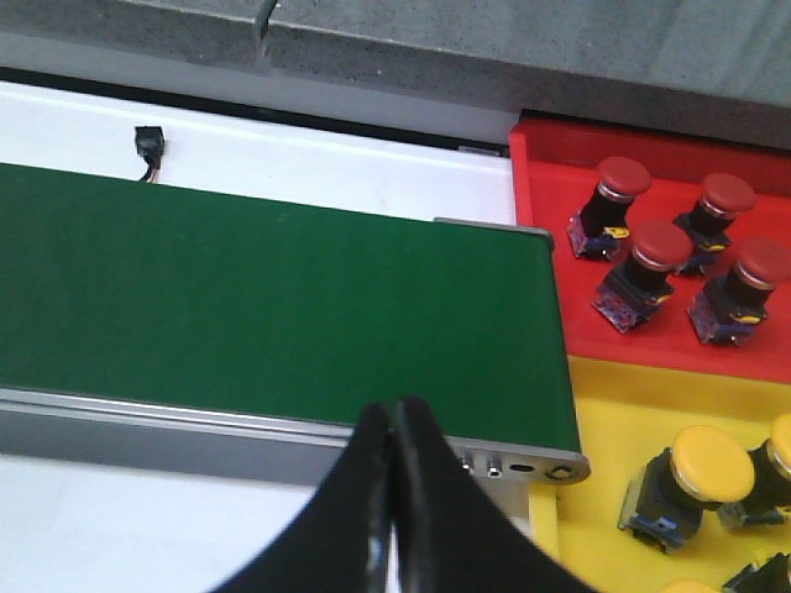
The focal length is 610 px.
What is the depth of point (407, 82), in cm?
50.3
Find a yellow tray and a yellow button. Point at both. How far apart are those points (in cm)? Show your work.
Yellow tray: pixel (633, 408), depth ≈ 39.1 cm
Yellow button: pixel (712, 463), depth ≈ 28.7 cm
Gap across the image ≈ 0.6 cm
Depth gap = 39.1 − 28.7 = 10.4 cm
Straight-line distance = √(gap across the image² + depth gap²) = √(0.6² + 10.4²) = 10.4 cm
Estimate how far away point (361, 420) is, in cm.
10.3
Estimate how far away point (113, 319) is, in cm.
31.2
